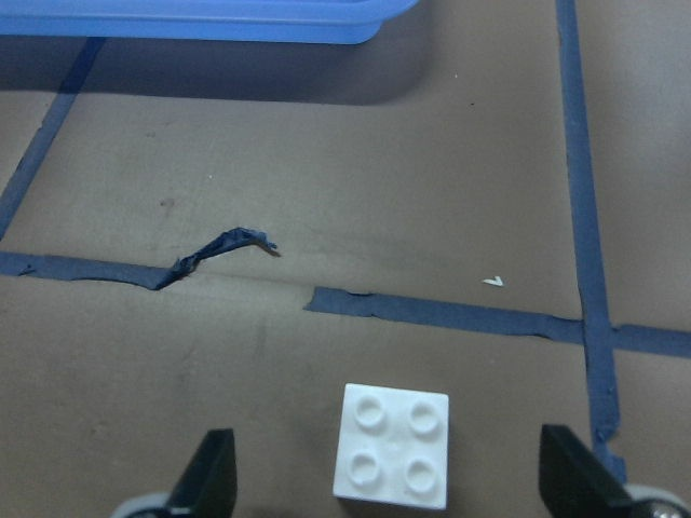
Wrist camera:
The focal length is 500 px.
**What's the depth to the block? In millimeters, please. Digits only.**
144

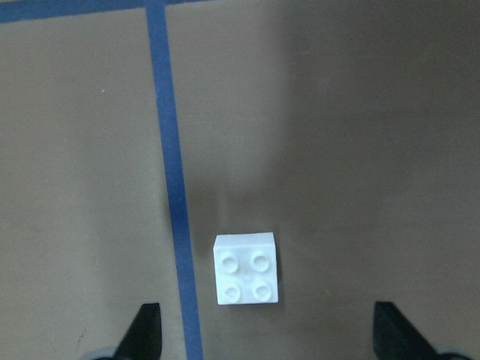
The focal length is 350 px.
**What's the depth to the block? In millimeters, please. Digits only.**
181

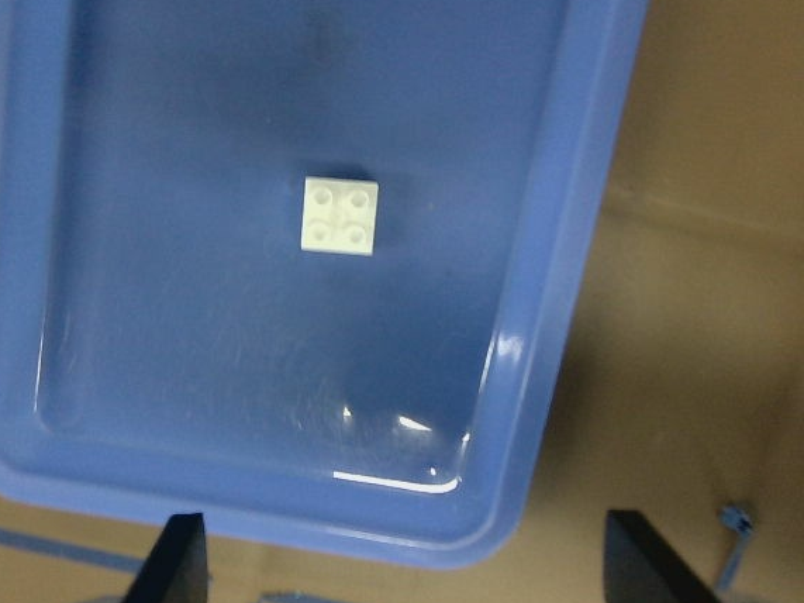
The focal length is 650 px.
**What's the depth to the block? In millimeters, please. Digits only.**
287

